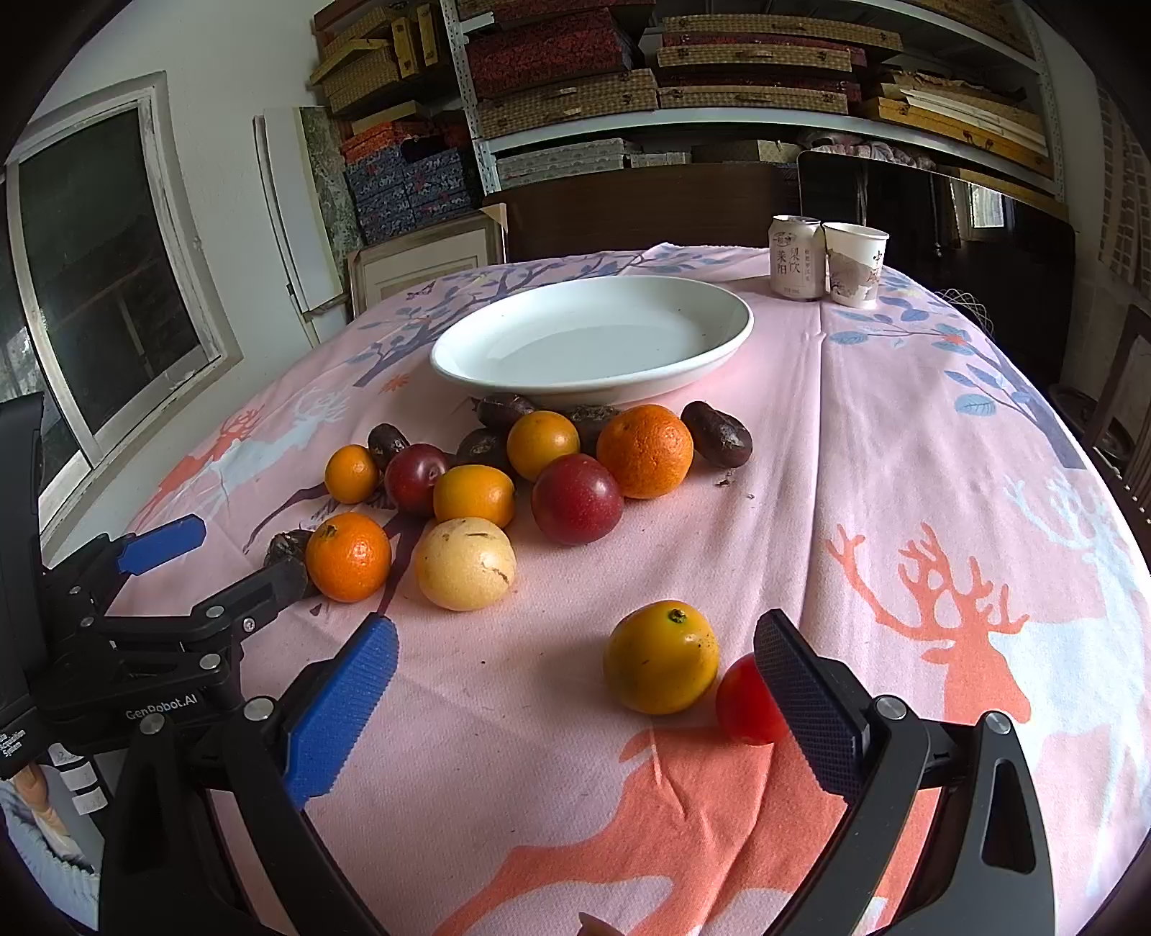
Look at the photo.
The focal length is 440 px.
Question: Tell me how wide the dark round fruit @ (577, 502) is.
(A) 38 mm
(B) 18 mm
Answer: (A)

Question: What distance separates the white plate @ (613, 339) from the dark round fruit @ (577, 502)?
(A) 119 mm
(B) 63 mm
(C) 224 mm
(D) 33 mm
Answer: (C)

